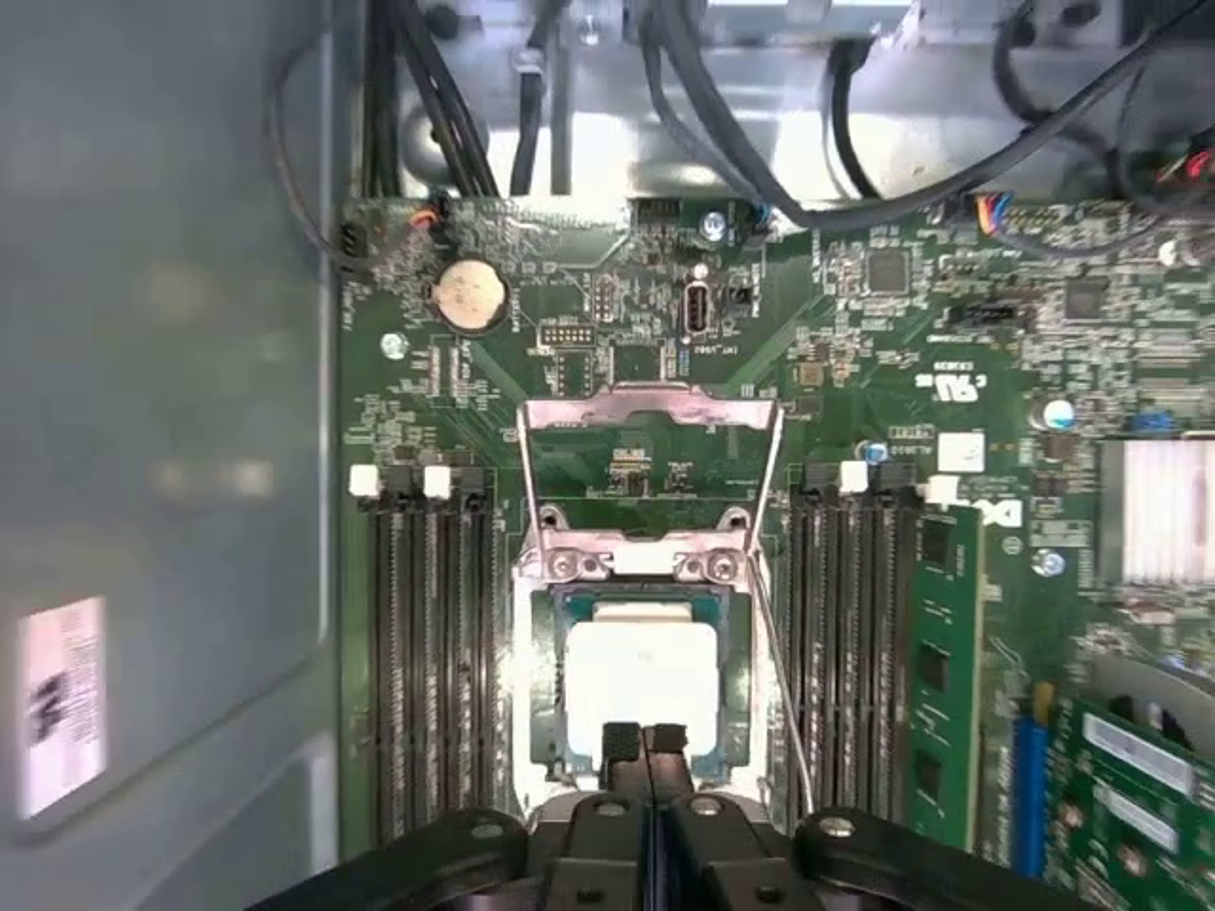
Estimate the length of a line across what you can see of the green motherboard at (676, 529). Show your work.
Physical span ≈ 22.6 cm
Opposite edges: (343, 523), (1110, 537)
Span in the image = sqrt((1110 - 343)^2 + (537 - 523)^2) = 767 px
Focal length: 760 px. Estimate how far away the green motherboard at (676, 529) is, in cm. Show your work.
Depth = focal length * physical span / span in the image = 760 * 22.6 / 767 = 22.4 cm
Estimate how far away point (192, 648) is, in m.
0.15
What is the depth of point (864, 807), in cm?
22.1
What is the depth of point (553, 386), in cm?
22.4
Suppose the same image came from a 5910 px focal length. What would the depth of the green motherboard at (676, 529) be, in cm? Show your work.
Depth = focal length * physical span / span in the image = 5910 * 22.6 / 767 = 174.1 cm
